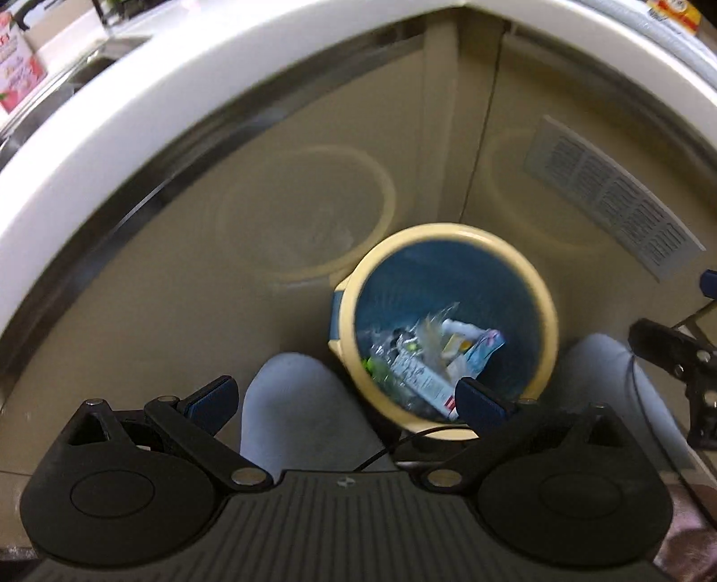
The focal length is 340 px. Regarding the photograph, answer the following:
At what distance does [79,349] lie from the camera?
17.7 cm

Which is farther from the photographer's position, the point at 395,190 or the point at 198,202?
the point at 395,190

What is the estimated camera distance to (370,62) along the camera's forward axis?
21.5 centimetres

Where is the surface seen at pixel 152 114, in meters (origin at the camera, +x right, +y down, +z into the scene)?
(-0.095, -0.092, 0.124)

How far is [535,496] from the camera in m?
0.050

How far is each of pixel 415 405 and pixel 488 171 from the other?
1.248ft

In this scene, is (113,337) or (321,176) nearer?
(113,337)

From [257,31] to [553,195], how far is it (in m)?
0.361

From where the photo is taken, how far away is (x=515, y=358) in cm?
47.1

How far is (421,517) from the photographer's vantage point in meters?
0.049

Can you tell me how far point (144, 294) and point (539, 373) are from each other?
0.419 metres

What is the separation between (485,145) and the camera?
14.37 inches

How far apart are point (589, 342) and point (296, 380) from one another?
42.0cm

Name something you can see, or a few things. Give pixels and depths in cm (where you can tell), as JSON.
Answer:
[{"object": "sink", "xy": [93, 62]}, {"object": "round bin", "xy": [549, 313], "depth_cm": 39.2}]

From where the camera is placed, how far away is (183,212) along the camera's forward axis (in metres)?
0.190

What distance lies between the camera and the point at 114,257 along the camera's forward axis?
0.166m

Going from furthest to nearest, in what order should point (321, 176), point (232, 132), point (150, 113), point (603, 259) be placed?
1. point (603, 259)
2. point (321, 176)
3. point (232, 132)
4. point (150, 113)

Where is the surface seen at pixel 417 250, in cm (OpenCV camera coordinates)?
(9.8, -7.5, 46.4)
